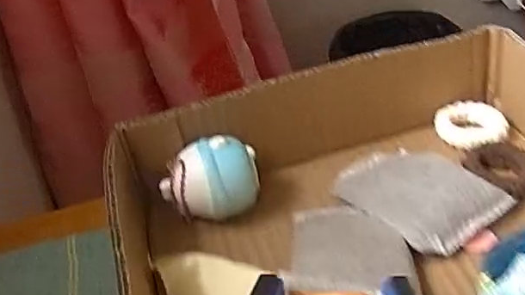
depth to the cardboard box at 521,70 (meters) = 0.39
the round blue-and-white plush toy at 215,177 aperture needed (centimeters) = 5
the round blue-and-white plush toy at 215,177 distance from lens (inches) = 13
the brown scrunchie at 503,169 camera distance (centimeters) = 36
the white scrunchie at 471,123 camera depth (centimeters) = 41
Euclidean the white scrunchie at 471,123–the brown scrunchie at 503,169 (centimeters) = 5
